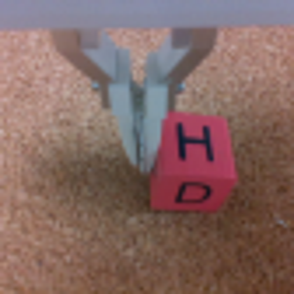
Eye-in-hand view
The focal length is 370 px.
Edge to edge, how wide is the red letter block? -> 3.4 cm
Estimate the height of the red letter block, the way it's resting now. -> 3.8 cm
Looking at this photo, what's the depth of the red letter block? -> 16.3 cm
